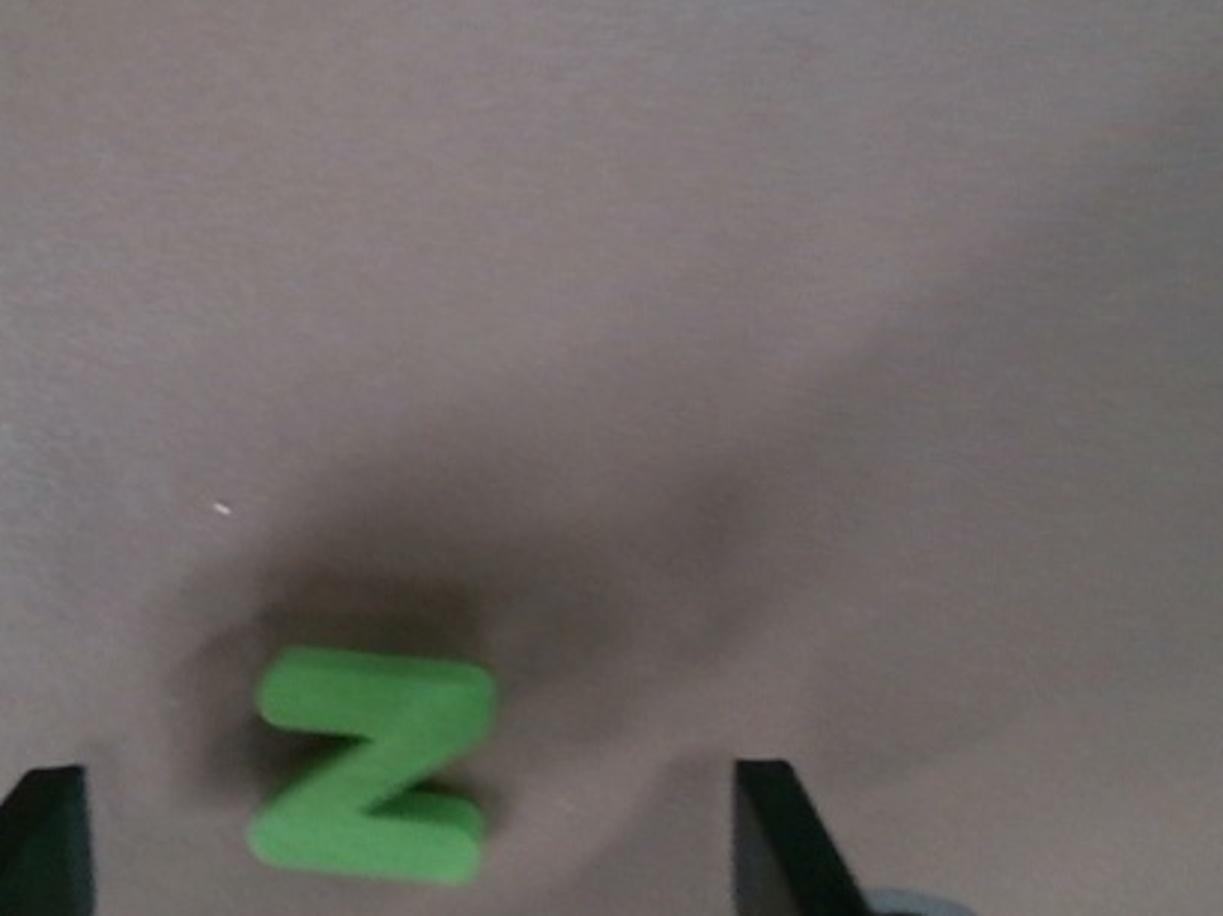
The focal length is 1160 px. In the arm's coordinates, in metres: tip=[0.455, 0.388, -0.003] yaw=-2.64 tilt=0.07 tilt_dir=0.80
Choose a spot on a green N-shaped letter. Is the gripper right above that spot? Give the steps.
Green N-shaped letter: at (356, 819)
Spot straight below the gripper: (411, 789)
Error right in the image ≈ -0.007 m
Error up in the image ≈ -0.003 m
Image right, in the arm's axes = (cos(yaw), sin(yaw)) = (cos(-2.64), sin(-2.64)) = (-0.877, -0.481)
Image up, in the arm's axes = (-sin(yaw), cos(yaw)) = (0.481, -0.877)
Move = error right × image right + error up × image up = -0.007 × (-0.877, -0.481) + (-0.003) × (0.481, -0.877) = (0.005, 0.006) m
Goal = tip + move = (0.455, 0.388) + (0.005, 0.006) = (0.460, 0.394) m
Distance to move = √(0.005² + 0.006²) = 0.008 m
Lined up (within 0.02 m)? 0.008 < 0.02, so yes
